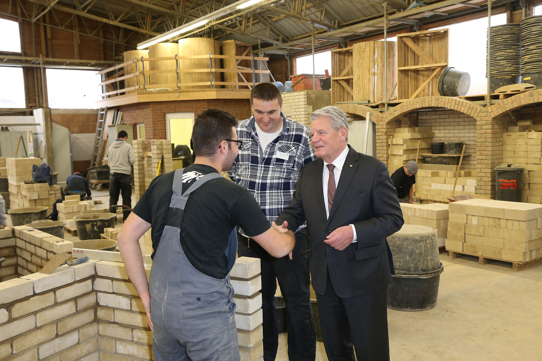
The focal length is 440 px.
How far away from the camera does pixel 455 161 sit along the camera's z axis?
11242mm

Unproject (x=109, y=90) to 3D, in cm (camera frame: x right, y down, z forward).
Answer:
(-774, -433, 2091)

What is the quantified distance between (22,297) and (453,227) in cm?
572

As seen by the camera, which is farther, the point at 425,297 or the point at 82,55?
the point at 82,55

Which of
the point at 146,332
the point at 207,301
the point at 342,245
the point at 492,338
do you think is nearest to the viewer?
the point at 207,301

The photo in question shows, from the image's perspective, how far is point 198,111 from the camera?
51.8ft

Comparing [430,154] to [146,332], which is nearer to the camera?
[146,332]

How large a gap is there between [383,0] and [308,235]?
37.9 feet

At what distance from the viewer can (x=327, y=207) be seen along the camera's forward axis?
255 centimetres

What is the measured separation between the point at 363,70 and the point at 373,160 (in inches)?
415

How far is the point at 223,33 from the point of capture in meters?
19.3

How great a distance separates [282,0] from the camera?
44.6 feet

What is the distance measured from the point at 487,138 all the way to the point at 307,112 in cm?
526

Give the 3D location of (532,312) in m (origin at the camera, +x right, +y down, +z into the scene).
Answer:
(2.78, 1.40, 4.62)

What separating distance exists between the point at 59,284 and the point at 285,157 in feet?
5.71

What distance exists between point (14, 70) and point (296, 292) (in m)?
20.6

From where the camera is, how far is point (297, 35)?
17.4 m

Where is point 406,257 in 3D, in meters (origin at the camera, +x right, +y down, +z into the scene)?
(1.38, 0.78, 4.46)

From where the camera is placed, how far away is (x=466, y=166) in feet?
37.5

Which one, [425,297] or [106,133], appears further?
[106,133]

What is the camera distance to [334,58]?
13562 mm

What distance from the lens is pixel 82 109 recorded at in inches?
800

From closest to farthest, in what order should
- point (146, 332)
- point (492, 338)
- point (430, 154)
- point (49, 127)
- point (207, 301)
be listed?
point (207, 301) < point (146, 332) < point (492, 338) < point (430, 154) < point (49, 127)
